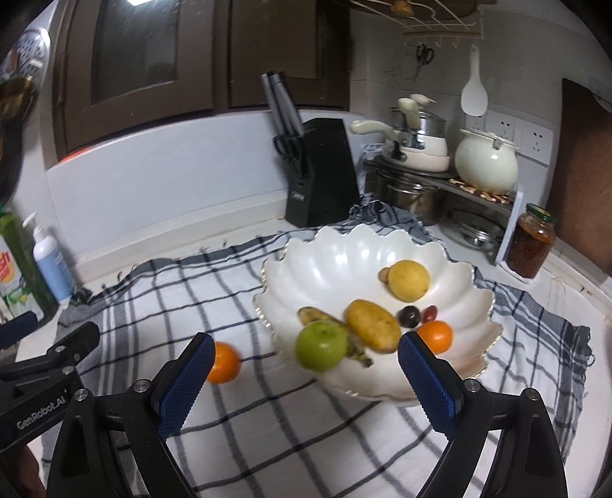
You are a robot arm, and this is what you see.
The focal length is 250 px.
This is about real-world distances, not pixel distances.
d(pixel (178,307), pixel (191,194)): 24.7cm
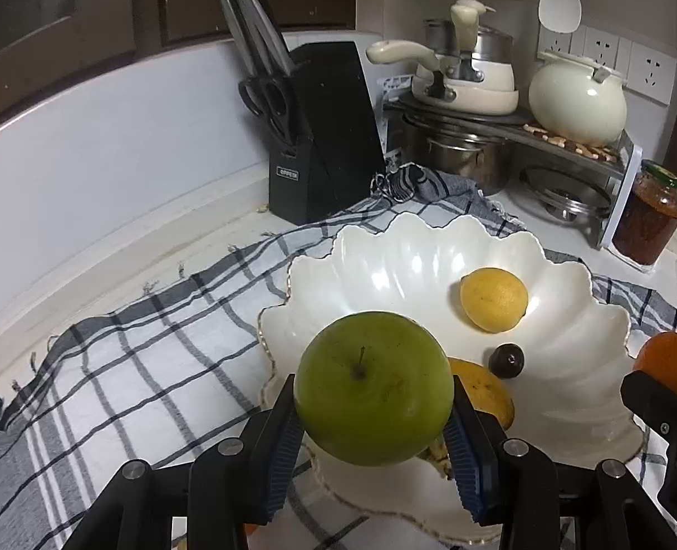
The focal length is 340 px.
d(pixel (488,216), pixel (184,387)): 41.8cm
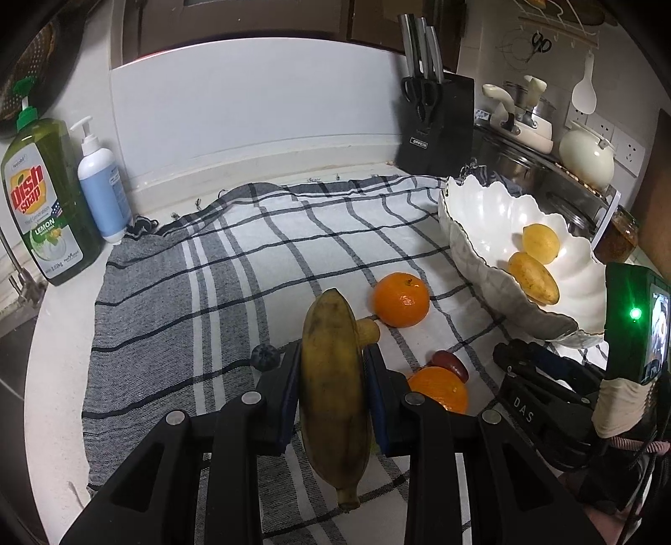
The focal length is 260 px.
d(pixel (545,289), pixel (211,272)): 35.8cm
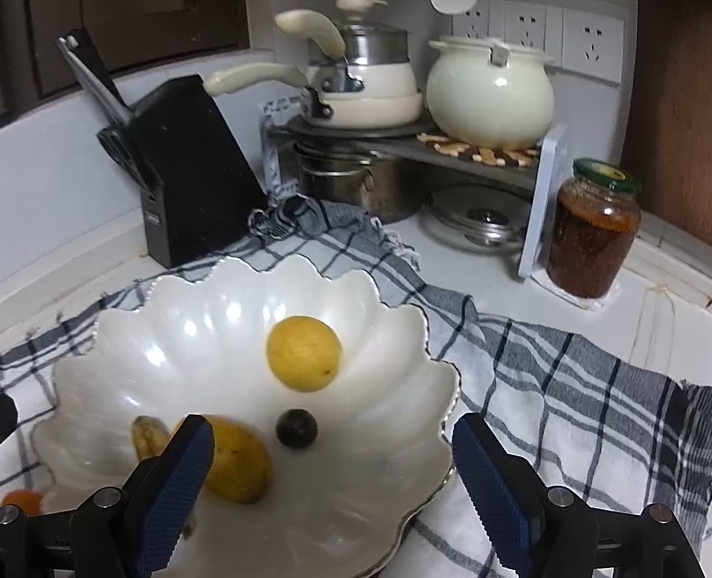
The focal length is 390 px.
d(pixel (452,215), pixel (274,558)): 39.7cm
